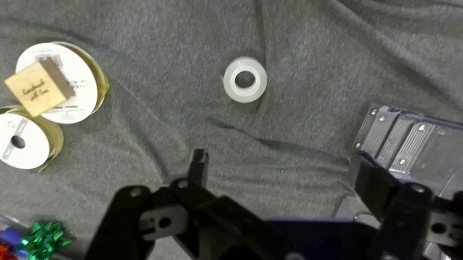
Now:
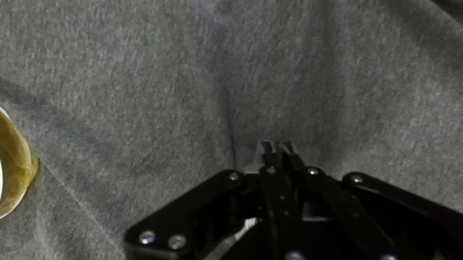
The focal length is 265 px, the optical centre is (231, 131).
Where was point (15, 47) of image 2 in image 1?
[87, 15]
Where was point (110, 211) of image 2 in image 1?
[152, 101]
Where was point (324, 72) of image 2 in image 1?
[256, 15]
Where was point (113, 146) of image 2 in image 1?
[148, 67]
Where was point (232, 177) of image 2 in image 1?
on the gripper
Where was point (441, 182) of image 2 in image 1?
[323, 72]
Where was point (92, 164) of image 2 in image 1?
[138, 78]
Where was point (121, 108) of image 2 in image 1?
[150, 45]
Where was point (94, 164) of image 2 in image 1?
[139, 78]
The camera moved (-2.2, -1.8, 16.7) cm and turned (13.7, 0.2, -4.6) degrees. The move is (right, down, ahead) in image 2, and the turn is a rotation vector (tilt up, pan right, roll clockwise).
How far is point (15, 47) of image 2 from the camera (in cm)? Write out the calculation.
Same point in image 1: (87, 15)
Lens distortion: small
Corrected for the turn = (87, 15) rotated by (-13.7, -0.2, 4.6) degrees = (103, 74)
Disparity in x = 103 - 15 = 88 px
Pixels from centre = 103 - 231 = -128 px
Depth = (focal length × move right - pixels from centre × move ahead) / disparity = (265 × (-2.2) - (-128) × 16.7) / 88 = (-583 - (-2137.6)) / 88 = 1554.6 / 88 = 17.7 cm
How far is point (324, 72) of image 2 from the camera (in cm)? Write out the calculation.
Same point in image 1: (256, 15)
Lens distortion: small
Corrected for the turn = (256, 15) rotated by (-13.7, -0.2, 4.6) degrees = (260, 87)
Disparity in x = 260 - 324 = -64 px
Pixels from centre = 260 - 231 = 29 px
Depth = (focal length × move right - pixels from centre × move ahead) / disparity = (265 × (-2.2) - 29 × 16.7) / (-64) = (-583 - 484.3) / (-64) = -1067.3 / (-64) = 16.7 cm
